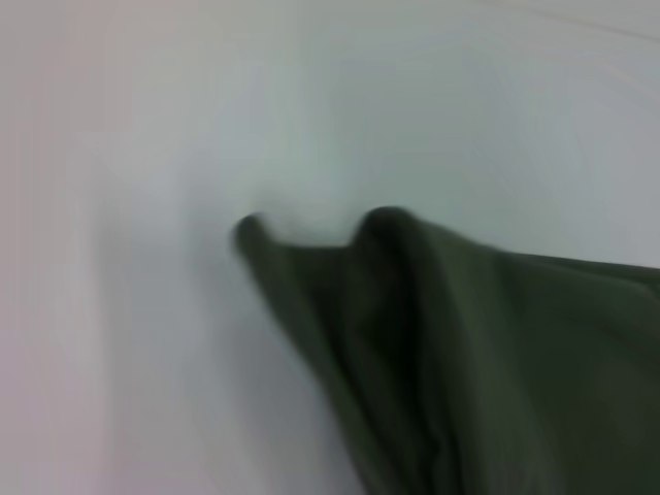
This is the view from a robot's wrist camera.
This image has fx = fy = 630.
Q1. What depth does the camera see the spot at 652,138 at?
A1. It's roughly 15.2 inches from the lens.

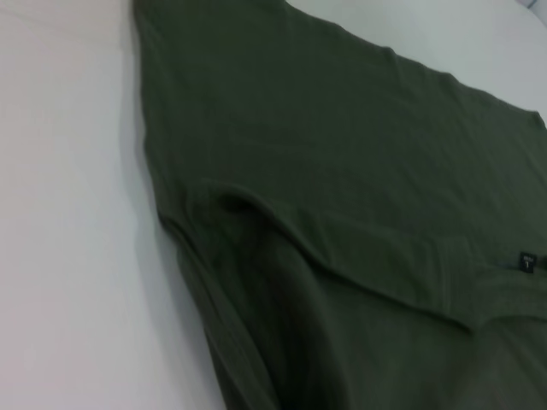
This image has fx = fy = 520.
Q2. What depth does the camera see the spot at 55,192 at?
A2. It's roughly 9.3 inches from the lens.

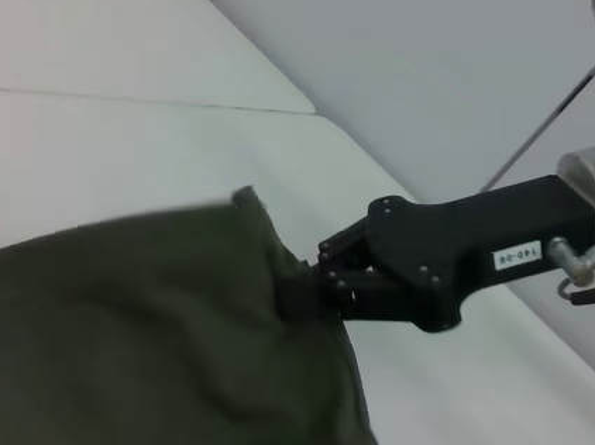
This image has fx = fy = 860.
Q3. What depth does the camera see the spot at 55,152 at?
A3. It's roughly 19.6 inches from the lens.

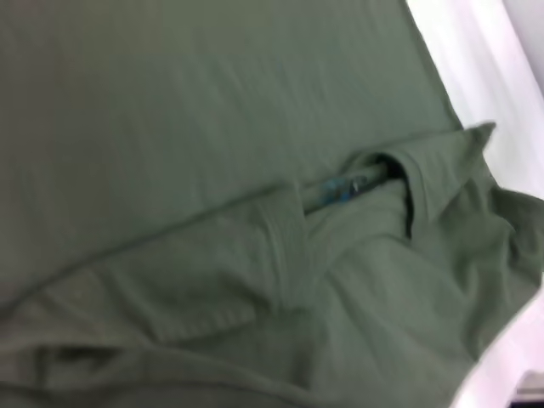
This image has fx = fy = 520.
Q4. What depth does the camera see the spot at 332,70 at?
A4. It's roughly 16.2 inches from the lens.

